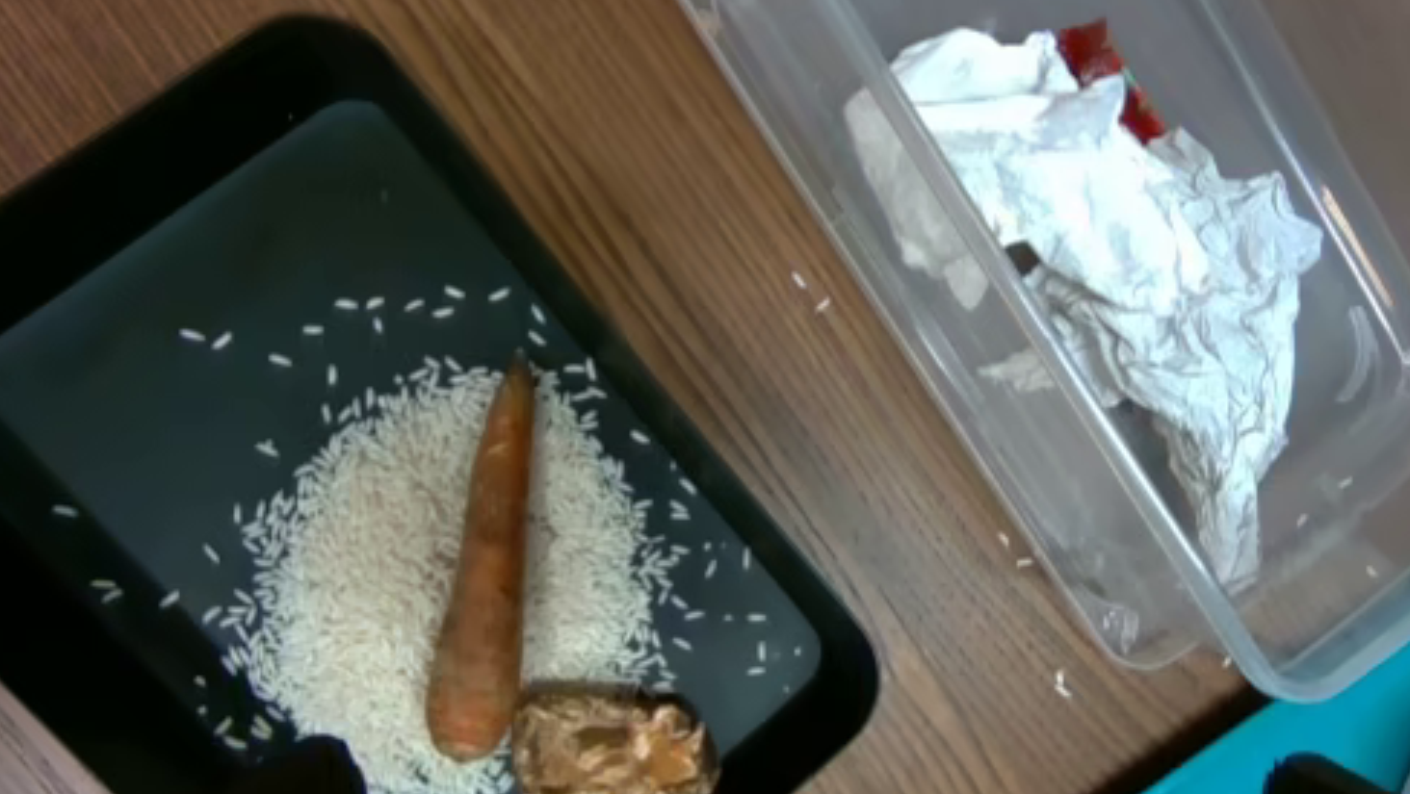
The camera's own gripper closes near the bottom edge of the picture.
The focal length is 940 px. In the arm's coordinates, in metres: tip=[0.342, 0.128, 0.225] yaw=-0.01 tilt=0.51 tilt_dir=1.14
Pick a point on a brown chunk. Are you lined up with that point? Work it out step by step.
Brown chunk: pixel (613, 755)
Going straight down, the gripper lands at: (661, 564)
Gap right in the image ~ -0.016 m
Gap up in the image ~ -0.058 m
Image right, in the arm's axes = (cos(yaw), sin(yaw)) = (cos(-0.01), sin(-0.01)) = (1.000, -0.010)
Image up, in the arm's axes = (-sin(yaw), cos(yaw)) = (0.010, 1.000)
Move = gap right * image right + gap up * image up = -0.016 * (1.000, -0.010) + (-0.058) * (0.010, 1.000) = (-0.017, -0.058) m
Target = tip + move = (0.342, 0.128) + (-0.017, -0.058) = (0.325, 0.070) m
Length of the move = sqrt((-0.017)**2 + (-0.058)**2) = 0.060 m
Lined up (within 0.02 m)? 0.060 >= 0.02, so no
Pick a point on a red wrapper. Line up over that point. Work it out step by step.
Red wrapper: pixel (1099, 62)
Going straight down, the gripper lands at: (661, 564)
Gap right in the image ~ 0.143 m
Gap up in the image ~ 0.172 m
Image right, in the arm's axes = (cos(yaw), sin(yaw)) = (cos(-0.01), sin(-0.01)) = (1.000, -0.010)
Image up, in the arm's axes = (-sin(yaw), cos(yaw)) = (0.010, 1.000)
Move = gap right * image right + gap up * image up = 0.143 * (1.000, -0.010) + 0.172 * (0.010, 1.000) = (0.145, 0.171) m
Target = tip + move = (0.342, 0.128) + (0.145, 0.171) = (0.487, 0.299) m
Length of the move = sqrt(0.145**2 + 0.171**2) = 0.224 m
Lined up before the move (within 0.02 m)? 0.224 >= 0.02, so no
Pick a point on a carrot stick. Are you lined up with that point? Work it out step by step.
Carrot stick: pixel (481, 587)
Going straight down, the gripper lands at: (661, 564)
Gap right in the image ~ -0.056 m
Gap up in the image ~ -0.005 m
Image right, in the arm's axes = (cos(yaw), sin(yaw)) = (cos(-0.01), sin(-0.01)) = (1.000, -0.010)
Image up, in the arm's axes = (-sin(yaw), cos(yaw)) = (0.010, 1.000)
Move = gap right * image right + gap up * image up = -0.056 * (1.000, -0.010) + (-0.005) * (0.010, 1.000) = (-0.056, -0.004) m
Target = tip + move = (0.342, 0.128) + (-0.056, -0.004) = (0.286, 0.124) m
Length of the move = sqrt((-0.056)**2 + (-0.004)**2) = 0.056 m
Lined up (within 0.02 m)? 0.056 >= 0.02, so no
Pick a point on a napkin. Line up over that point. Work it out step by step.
Napkin: pixel (1131, 226)
Going straight down, the gripper lands at: (661, 564)
Gap right in the image ~ 0.143 m
Gap up in the image ~ 0.110 m
Image right, in the arm's axes = (cos(yaw), sin(yaw)) = (cos(-0.01), sin(-0.01)) = (1.000, -0.010)
Image up, in the arm's axes = (-sin(yaw), cos(yaw)) = (0.010, 1.000)
Move = gap right * image right + gap up * image up = 0.143 * (1.000, -0.010) + 0.110 * (0.010, 1.000) = (0.144, 0.109) m
Target = tip + move = (0.342, 0.128) + (0.144, 0.109) = (0.486, 0.237) m
Length of the move = sqrt(0.144**2 + 0.109**2) = 0.181 m
Lined up before the move (within 0.02 m)? 0.181 >= 0.02, so no
